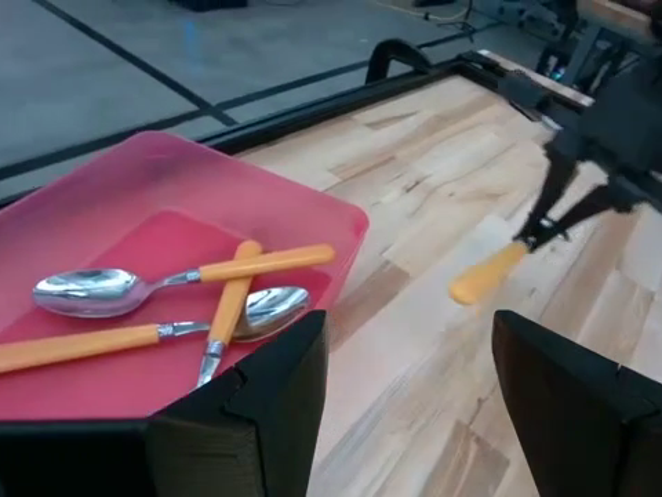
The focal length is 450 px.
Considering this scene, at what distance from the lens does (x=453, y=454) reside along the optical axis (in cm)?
26.4

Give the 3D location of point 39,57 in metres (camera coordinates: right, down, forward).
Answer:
(-1.381, -0.909, 2.244)

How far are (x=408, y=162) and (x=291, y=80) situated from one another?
2.27 m

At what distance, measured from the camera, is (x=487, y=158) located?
1.800 ft

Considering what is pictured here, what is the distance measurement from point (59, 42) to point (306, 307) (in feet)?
8.92

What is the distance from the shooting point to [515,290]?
1.244ft

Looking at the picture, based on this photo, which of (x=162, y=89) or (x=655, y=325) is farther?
(x=162, y=89)

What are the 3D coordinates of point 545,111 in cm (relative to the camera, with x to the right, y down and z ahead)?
(15.1, -9.7, 30.2)

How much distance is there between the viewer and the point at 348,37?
3.30m

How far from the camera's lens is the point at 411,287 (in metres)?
0.36

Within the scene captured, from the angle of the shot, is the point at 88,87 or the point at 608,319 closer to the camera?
the point at 608,319

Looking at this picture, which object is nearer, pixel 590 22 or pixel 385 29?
pixel 590 22

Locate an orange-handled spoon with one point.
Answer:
(488, 274)

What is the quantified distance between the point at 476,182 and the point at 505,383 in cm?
43.9

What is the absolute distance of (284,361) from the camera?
0.254 ft

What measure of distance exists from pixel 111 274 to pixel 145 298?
2.7cm

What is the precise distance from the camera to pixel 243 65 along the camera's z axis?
2626 millimetres

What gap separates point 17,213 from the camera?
277 millimetres
